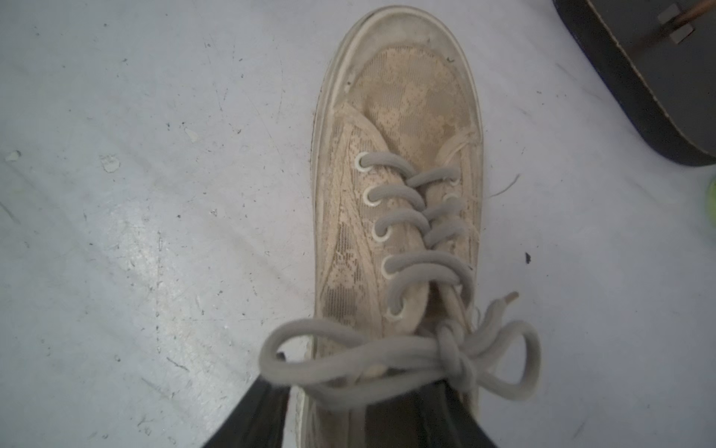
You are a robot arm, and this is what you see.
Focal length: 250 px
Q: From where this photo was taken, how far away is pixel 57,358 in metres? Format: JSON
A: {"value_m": 0.130}
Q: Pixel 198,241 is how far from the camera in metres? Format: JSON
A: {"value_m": 0.146}
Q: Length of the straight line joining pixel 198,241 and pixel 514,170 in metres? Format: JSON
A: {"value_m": 0.219}
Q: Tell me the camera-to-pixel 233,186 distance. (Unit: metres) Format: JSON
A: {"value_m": 0.153}
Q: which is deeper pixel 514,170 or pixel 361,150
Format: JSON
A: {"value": "pixel 514,170"}
